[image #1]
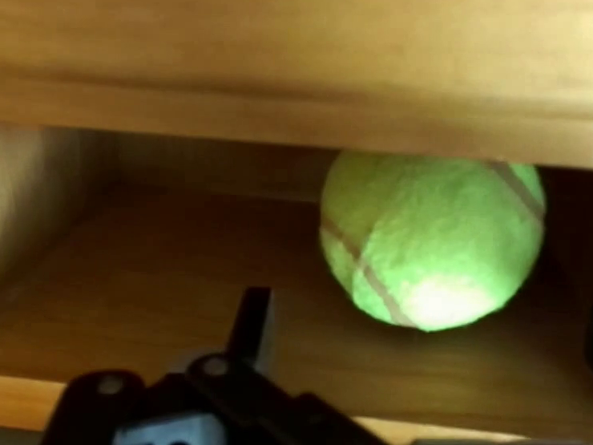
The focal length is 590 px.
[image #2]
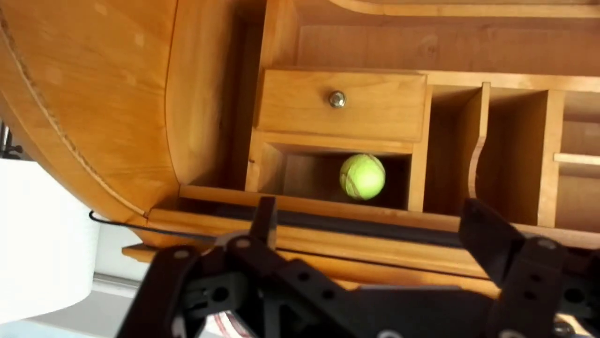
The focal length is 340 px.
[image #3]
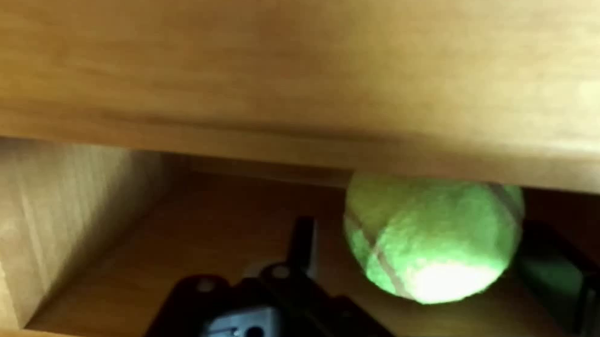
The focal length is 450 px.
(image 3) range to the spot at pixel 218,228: 0.227 meters.
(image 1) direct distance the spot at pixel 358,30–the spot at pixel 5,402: 0.140 meters.
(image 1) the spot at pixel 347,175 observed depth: 0.168 meters.
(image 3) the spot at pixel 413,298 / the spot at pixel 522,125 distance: 0.081 meters.
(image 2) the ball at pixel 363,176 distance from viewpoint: 0.455 meters.
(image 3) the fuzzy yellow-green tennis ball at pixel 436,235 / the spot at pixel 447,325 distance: 0.047 meters.
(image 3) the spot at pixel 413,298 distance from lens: 0.155 meters.
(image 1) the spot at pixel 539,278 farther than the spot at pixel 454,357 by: 0.041 meters.
